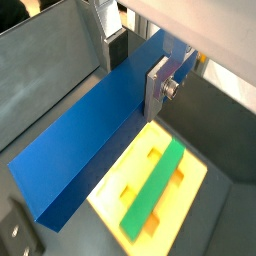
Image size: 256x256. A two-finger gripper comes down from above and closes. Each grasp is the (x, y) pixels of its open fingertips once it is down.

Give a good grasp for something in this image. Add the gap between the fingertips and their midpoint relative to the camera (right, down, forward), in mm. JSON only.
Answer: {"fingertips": [[144, 177], [166, 199]], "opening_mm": 60, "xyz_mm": [68, 102, 354]}

